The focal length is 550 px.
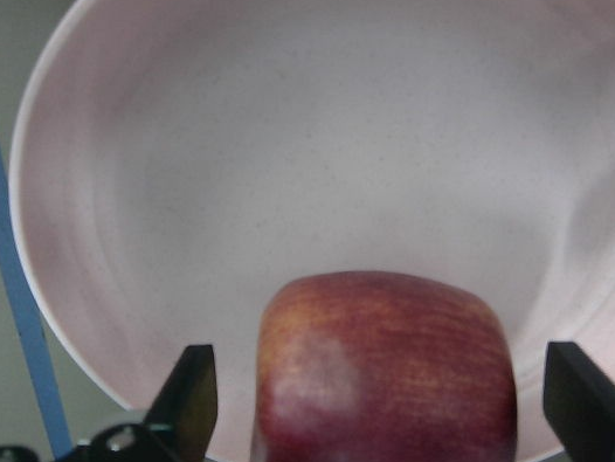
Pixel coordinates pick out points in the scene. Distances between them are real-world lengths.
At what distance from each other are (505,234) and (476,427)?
69 mm

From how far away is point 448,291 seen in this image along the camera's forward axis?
14.4cm

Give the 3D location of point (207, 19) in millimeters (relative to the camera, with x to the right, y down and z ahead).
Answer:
(-24, -51, 133)

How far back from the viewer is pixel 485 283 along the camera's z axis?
0.578 feet

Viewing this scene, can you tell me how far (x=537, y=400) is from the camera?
0.185 metres

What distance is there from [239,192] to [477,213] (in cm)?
7.2

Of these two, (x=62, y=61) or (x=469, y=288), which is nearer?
(x=62, y=61)

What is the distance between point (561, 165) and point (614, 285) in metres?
0.044

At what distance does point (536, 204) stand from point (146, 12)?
0.118m

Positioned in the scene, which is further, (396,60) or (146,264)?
(146,264)

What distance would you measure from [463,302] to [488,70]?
61mm

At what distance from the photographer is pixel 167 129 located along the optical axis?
153mm

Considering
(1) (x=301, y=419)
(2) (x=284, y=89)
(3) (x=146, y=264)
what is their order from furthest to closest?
(3) (x=146, y=264)
(2) (x=284, y=89)
(1) (x=301, y=419)

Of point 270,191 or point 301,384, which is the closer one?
point 301,384

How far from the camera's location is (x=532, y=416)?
7.28 inches

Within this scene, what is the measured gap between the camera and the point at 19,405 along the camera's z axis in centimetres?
23.4

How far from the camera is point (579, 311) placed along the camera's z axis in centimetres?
17.4

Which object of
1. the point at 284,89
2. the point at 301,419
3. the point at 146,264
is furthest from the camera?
the point at 146,264

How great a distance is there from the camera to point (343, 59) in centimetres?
14.2

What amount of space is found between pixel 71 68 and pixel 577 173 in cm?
13.5

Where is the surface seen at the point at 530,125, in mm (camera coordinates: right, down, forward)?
(61, -29, 147)

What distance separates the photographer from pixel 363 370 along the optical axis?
0.397 feet

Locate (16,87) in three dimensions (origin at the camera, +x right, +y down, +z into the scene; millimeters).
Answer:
(-82, -41, 159)
